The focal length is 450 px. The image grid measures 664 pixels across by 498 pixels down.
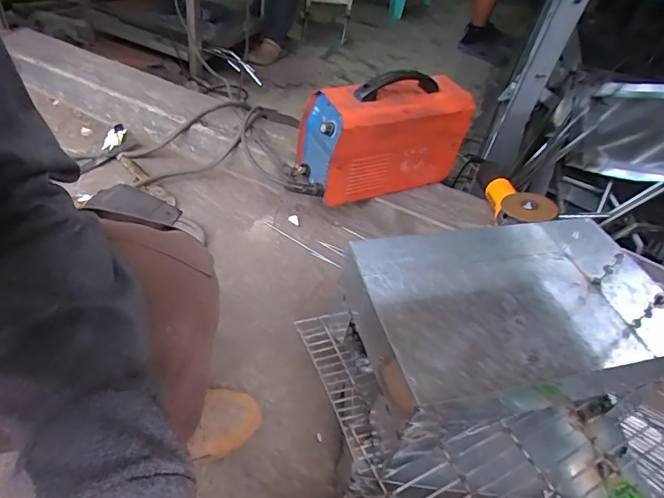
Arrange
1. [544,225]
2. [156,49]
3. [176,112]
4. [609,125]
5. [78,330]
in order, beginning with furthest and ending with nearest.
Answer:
[156,49] → [609,125] → [176,112] → [544,225] → [78,330]

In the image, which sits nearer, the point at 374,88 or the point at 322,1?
the point at 374,88

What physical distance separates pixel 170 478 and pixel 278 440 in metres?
0.561

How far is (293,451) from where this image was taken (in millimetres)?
696

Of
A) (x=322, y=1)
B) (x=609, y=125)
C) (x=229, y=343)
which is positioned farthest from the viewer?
(x=322, y=1)

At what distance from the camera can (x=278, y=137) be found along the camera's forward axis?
3.560ft

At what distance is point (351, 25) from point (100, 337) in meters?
2.467

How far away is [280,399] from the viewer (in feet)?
2.467

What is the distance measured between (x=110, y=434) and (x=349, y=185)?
0.787m

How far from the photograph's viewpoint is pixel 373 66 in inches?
90.13

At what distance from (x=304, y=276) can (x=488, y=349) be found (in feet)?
1.467

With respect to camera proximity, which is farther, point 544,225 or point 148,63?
point 148,63

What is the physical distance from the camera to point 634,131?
172.6cm

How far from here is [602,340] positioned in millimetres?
633

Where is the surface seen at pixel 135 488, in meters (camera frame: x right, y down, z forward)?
(-0.075, 0.092, 0.170)

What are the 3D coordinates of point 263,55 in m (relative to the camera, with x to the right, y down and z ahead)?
(-0.326, -0.907, 2.120)

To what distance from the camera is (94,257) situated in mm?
268

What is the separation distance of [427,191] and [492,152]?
489mm

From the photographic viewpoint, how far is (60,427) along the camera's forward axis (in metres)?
0.180

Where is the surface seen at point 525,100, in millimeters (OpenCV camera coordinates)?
(481, -370, 1163)

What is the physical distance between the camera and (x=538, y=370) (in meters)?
0.536

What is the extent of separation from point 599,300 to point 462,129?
0.472 metres
